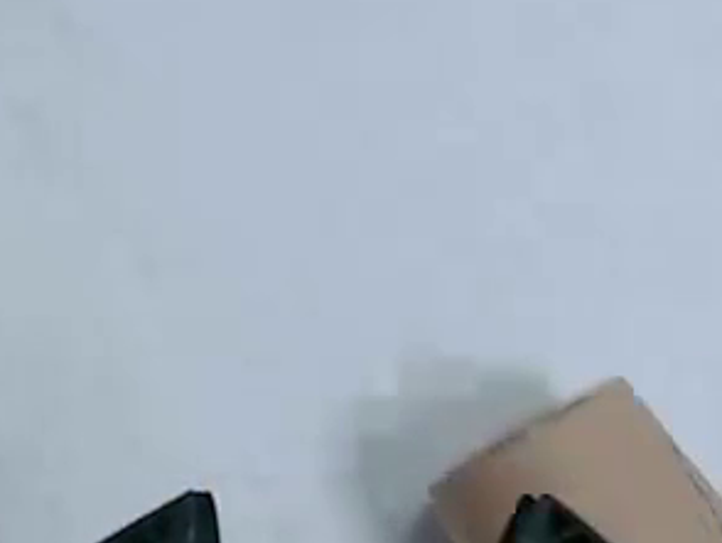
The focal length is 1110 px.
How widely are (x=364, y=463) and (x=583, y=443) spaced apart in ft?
0.227

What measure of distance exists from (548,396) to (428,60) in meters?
0.090

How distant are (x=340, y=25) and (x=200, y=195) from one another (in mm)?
55

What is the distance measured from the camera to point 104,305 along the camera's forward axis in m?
0.279

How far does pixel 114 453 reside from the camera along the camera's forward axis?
0.277 m

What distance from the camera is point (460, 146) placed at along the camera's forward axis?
28.9 cm

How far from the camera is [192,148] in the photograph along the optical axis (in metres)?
0.284

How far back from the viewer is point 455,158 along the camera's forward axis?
0.289 metres

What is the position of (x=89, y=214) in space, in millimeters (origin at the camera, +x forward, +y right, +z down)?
(280, -69, -14)

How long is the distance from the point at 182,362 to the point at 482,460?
87mm

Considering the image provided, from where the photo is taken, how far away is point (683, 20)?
29.5 centimetres

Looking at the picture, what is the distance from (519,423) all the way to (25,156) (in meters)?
0.142

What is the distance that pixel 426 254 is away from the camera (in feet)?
0.939

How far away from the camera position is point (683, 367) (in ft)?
0.947

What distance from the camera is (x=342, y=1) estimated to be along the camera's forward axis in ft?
0.950

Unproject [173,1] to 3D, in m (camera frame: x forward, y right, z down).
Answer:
(0.286, -0.048, -0.068)

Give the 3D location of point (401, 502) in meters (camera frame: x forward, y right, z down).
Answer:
(0.282, 0.011, 0.059)

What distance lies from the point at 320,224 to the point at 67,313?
68 millimetres
